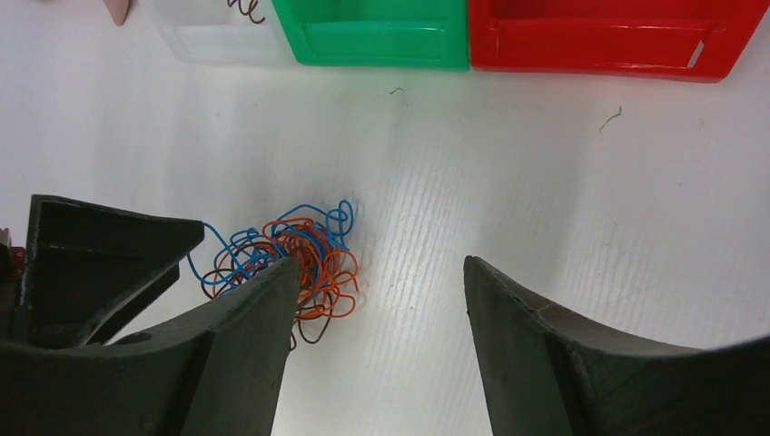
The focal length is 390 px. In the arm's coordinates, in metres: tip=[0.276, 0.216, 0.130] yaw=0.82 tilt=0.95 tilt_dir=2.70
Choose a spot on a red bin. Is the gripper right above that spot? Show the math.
Red bin: at (656, 38)
Spot straight below the gripper: (454, 244)
Offset right in the picture ≈ 0.105 m
Offset up in the picture ≈ 0.099 m
Picture right, in the arm's axes = (cos(yaw), sin(yaw)) = (cos(0.82), sin(0.82)) = (0.682, 0.731)
Picture up, in the arm's axes = (-sin(yaw), cos(yaw)) = (-0.731, 0.682)
Move = offset right × picture right + offset up × picture up = 0.105 × (0.682, 0.731) + 0.099 × (-0.731, 0.682) = (-0.001, 0.144) m
Goal = tip + move = (0.276, 0.216) + (-0.001, 0.144) = (0.275, 0.360) m
Distance to move = √((-0.001)² + 0.144²) = 0.144 m
Lined up (within 0.02 m)? 0.144 ≥ 0.02, so no
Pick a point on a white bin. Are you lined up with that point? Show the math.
White bin: at (210, 34)
Spot straight below the gripper: (454, 244)
Offset right in the picture ≈ -0.170 m
Offset up in the picture ≈ 0.154 m
Picture right, in the arm's axes = (cos(yaw), sin(yaw)) = (cos(0.82), sin(0.82)) = (0.682, 0.731)
Picture up, in the arm's axes = (-sin(yaw), cos(yaw)) = (-0.731, 0.682)
Move = offset right × picture right + offset up × picture up = -0.170 × (0.682, 0.731) + 0.154 × (-0.731, 0.682) = (-0.229, -0.019) m
Goal = tip + move = (0.276, 0.216) + (-0.229, -0.019) = (0.047, 0.197) m
Distance to move = √((-0.229)² + (-0.019)²) = 0.230 m
Lined up (within 0.02 m)? 0.230 ≥ 0.02, so no
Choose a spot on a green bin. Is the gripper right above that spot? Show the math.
Green bin: at (343, 32)
Spot straight below the gripper: (454, 244)
Offset right in the picture ≈ -0.057 m
Offset up in the picture ≈ 0.133 m
Picture right, in the arm's axes = (cos(yaw), sin(yaw)) = (cos(0.82), sin(0.82)) = (0.682, 0.731)
Picture up, in the arm's axes = (-sin(yaw), cos(yaw)) = (-0.731, 0.682)
Move = offset right × picture right + offset up × picture up = -0.057 × (0.682, 0.731) + 0.133 × (-0.731, 0.682) = (-0.136, 0.049) m
Goal = tip + move = (0.276, 0.216) + (-0.136, 0.049) = (0.140, 0.265) m
Distance to move = √((-0.136)² + 0.049²) = 0.145 m
Lined up (within 0.02 m)? 0.145 ≥ 0.02, so no
